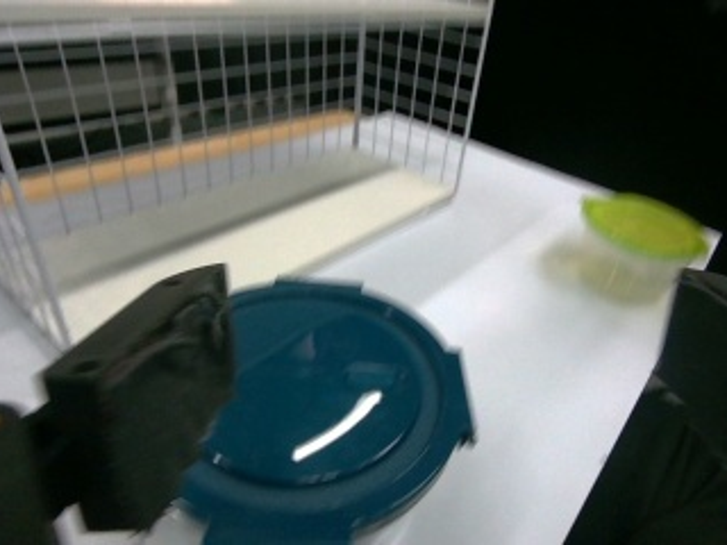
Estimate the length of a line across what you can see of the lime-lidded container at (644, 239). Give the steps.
Physical size ~ 9.9 cm
Opposite edges: (639, 301), (647, 197)
Apparent size = sqrt((647 - 639)**2 + (301 - 197)**2) = 104 px
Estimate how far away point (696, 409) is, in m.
0.085
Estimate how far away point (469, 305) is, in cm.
40.1
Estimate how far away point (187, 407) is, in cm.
7.6
